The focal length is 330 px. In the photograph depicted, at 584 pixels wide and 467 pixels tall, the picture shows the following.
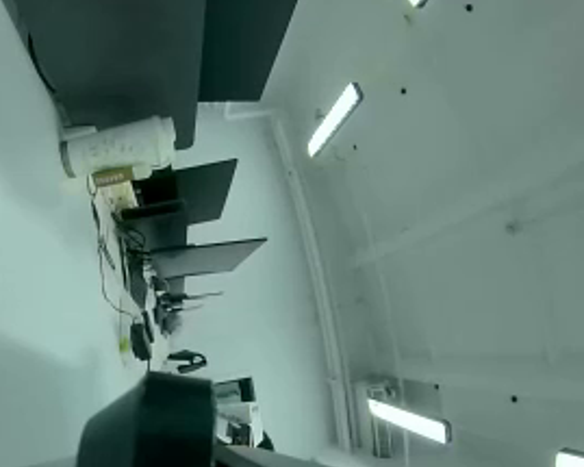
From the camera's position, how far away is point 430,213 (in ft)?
11.872

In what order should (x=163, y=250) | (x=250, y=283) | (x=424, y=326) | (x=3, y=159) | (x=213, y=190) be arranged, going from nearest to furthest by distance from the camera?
(x=3, y=159) → (x=163, y=250) → (x=213, y=190) → (x=424, y=326) → (x=250, y=283)

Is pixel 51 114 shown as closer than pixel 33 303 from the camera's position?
No

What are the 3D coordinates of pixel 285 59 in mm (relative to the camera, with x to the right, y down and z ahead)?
(27, -2243, 4295)

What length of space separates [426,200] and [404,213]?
0.348 meters

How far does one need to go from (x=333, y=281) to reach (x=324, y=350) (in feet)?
3.139

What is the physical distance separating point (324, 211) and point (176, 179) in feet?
13.088

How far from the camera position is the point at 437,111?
10.680 ft

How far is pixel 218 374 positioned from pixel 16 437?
13.618 ft

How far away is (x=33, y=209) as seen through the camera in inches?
11.83

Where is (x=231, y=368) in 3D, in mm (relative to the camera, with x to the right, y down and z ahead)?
(-701, 1722, 3993)

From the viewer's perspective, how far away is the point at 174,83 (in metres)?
0.524

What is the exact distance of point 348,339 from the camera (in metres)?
4.603

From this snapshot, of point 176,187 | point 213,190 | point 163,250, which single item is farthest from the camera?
point 213,190

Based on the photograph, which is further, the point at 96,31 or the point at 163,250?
the point at 163,250

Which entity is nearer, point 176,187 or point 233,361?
point 176,187

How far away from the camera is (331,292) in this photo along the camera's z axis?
4.704 metres

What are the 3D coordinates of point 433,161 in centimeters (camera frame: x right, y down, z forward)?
(140.6, -71.0, 346.2)

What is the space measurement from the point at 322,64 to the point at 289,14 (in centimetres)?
412.9

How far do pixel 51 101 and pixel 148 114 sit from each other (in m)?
0.180

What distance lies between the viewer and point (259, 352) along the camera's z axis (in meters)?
4.180

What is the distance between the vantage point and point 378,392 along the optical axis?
407.8 centimetres

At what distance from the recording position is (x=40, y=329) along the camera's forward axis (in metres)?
0.255
